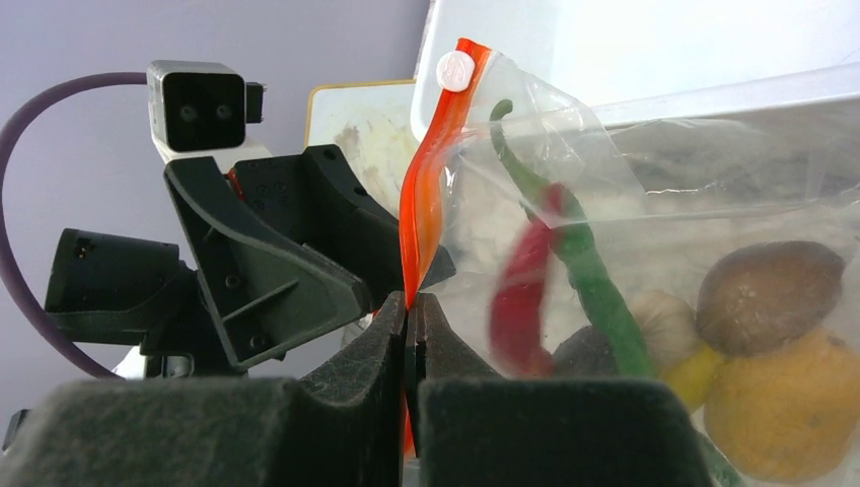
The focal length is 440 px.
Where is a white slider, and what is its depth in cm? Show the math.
Location: (455, 70)
Edges: (448, 89), (460, 51)
Size in pixels = √((460 − 448)² + (89 − 51)²) = 40 px
Physical size ≈ 1.4 cm
Depth = focal length × physical size / size in pixels = 440 × 1.4 / 40 = 15.4 cm
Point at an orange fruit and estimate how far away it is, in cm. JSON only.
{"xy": [800, 406], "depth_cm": 23.2}
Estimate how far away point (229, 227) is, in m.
0.18
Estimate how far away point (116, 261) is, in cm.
24.3
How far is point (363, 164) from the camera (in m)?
0.62
